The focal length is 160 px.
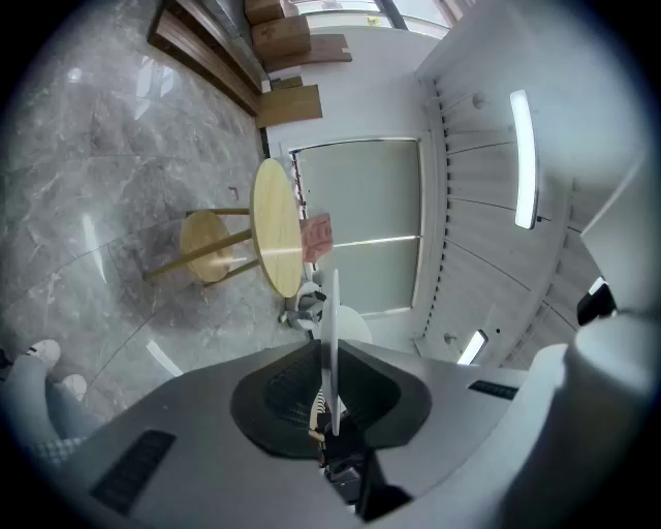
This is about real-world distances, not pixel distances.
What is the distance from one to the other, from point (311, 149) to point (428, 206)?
2.122 metres

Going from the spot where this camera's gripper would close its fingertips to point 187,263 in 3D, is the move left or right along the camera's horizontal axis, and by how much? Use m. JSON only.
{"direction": "left", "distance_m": 0.599}

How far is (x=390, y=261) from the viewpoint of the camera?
9.275 feet

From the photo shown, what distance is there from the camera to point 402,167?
2178 mm

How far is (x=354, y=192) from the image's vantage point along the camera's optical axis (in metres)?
2.349

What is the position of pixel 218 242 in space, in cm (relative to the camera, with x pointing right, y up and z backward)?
(-40.2, 8.4, -50.8)

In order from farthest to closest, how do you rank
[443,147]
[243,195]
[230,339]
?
[443,147]
[243,195]
[230,339]

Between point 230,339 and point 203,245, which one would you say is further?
point 230,339

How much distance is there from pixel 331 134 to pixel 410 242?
87.81 inches

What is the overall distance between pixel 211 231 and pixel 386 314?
3.400 m

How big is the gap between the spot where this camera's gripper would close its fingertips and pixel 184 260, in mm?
698

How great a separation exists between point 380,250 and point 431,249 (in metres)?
0.939

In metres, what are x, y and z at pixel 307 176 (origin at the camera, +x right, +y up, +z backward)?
(-0.308, 1.377, -2.224)

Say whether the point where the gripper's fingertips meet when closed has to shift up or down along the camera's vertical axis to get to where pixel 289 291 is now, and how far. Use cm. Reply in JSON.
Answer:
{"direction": "down", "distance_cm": 5.5}

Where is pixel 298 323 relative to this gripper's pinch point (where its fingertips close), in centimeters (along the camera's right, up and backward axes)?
(-44.3, -86.2, -220.2)

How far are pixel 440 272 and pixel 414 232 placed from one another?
3.000 feet

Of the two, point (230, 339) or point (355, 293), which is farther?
point (355, 293)

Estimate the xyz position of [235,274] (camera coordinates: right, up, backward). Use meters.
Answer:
(-0.514, -0.054, -0.810)

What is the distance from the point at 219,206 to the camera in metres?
1.085

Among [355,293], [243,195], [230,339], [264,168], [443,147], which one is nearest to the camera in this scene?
[264,168]

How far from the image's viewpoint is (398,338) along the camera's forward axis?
3.426 m

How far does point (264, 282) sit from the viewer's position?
1.759 meters

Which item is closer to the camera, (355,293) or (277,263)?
(277,263)

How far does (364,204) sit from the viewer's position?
2421 millimetres

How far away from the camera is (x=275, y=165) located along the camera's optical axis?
0.538 metres

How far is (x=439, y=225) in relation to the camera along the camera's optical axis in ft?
7.468

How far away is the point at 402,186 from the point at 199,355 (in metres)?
3.177
